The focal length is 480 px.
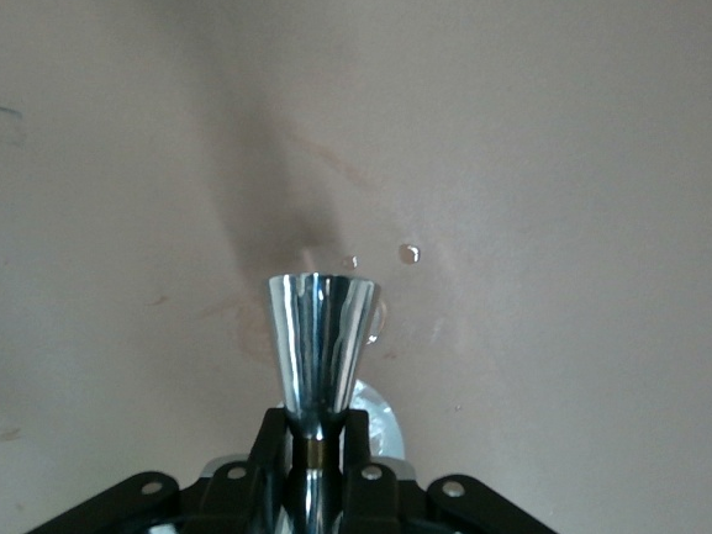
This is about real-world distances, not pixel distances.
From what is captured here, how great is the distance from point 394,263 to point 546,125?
0.450 ft

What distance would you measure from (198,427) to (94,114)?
0.917 ft

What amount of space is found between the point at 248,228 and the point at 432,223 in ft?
0.434

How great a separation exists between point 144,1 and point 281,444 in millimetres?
276

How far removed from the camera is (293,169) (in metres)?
0.327

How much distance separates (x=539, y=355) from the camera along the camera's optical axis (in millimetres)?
390

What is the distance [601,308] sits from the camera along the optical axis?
1.211ft

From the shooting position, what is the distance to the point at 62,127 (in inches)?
12.48

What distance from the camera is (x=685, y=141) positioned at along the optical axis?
0.313m

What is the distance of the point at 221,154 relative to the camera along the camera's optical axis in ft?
1.060

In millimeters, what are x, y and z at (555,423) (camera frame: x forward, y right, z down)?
(422, 176, 139)

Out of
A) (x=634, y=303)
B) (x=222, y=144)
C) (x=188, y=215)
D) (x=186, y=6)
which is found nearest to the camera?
(x=186, y=6)

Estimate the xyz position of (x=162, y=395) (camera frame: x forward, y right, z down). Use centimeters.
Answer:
(41.9, -17.3, 11.4)

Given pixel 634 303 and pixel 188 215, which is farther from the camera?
pixel 634 303

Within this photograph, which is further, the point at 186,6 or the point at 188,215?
the point at 188,215

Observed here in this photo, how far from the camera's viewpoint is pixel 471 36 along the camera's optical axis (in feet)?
0.949

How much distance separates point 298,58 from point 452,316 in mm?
216

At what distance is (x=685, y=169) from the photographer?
0.321 meters

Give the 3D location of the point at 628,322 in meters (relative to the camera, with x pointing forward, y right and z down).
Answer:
(0.374, 0.212, 0.043)

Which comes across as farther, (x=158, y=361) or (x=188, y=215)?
(x=158, y=361)

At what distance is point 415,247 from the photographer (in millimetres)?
350

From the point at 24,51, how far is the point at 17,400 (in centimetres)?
30.4

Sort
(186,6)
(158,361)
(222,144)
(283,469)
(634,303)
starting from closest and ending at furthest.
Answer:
(283,469)
(186,6)
(222,144)
(634,303)
(158,361)
